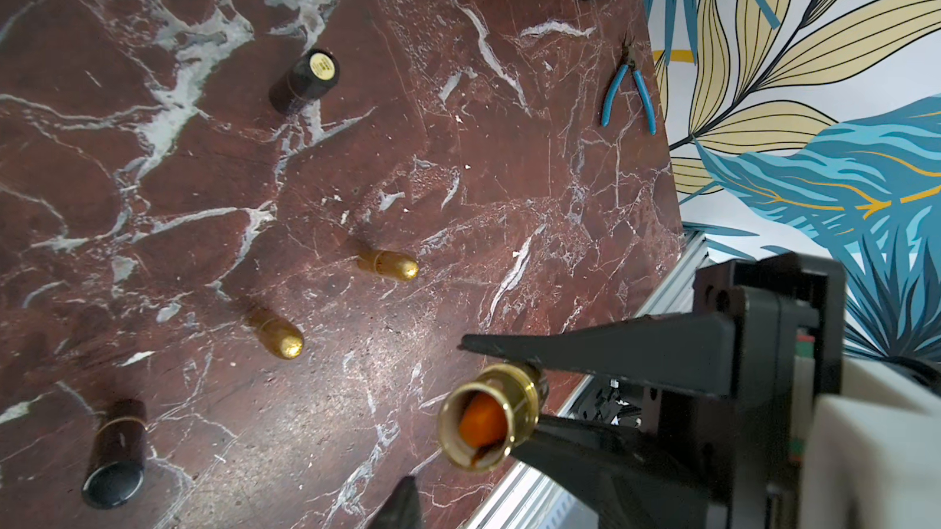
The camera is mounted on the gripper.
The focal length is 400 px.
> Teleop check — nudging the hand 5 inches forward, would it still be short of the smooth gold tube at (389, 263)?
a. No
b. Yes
b.
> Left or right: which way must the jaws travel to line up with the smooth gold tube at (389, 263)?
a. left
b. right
a.
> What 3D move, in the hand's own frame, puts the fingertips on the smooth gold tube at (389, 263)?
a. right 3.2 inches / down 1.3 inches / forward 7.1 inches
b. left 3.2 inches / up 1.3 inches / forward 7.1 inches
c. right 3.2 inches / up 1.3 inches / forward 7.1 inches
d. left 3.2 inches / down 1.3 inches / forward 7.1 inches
d.
